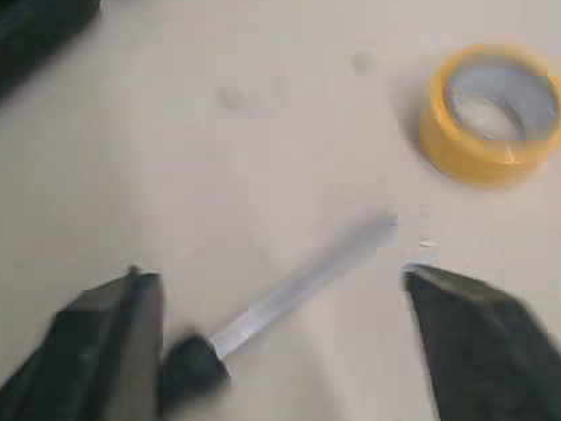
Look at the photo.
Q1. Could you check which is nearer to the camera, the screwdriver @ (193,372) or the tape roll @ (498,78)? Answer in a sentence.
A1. The screwdriver @ (193,372) and the tape roll @ (498,78) differ in depth, and the closer of them is the screwdriver.

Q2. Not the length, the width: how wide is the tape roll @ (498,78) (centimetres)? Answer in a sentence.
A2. The tape roll @ (498,78) measures 4.7 cm across.

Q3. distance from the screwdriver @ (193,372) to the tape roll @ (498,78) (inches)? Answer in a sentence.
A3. The Euclidean distance from the screwdriver @ (193,372) to the tape roll @ (498,78) measures 5.4 in.

